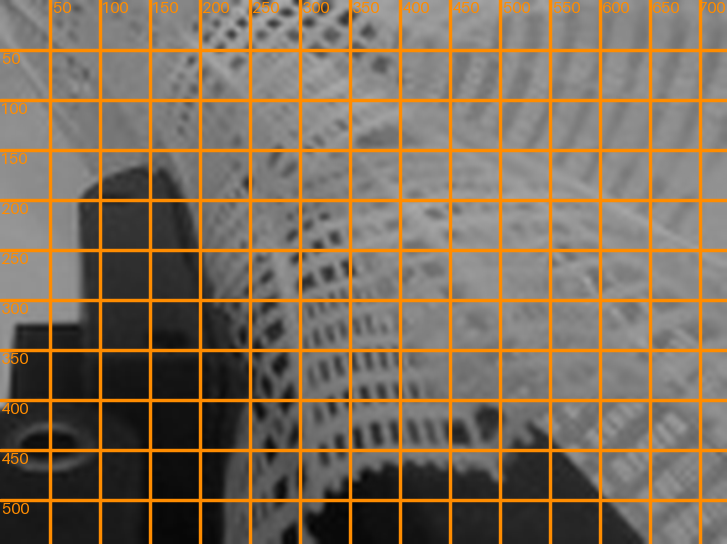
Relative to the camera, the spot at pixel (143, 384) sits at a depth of 0.076 meters.
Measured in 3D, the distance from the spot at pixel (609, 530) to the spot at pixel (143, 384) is 0.029 meters.
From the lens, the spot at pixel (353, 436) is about 0.075 meters away.
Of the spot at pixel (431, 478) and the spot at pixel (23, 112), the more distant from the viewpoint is the spot at pixel (23, 112).
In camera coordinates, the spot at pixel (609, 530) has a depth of 0.069 meters.
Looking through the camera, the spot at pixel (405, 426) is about 0.075 meters away.
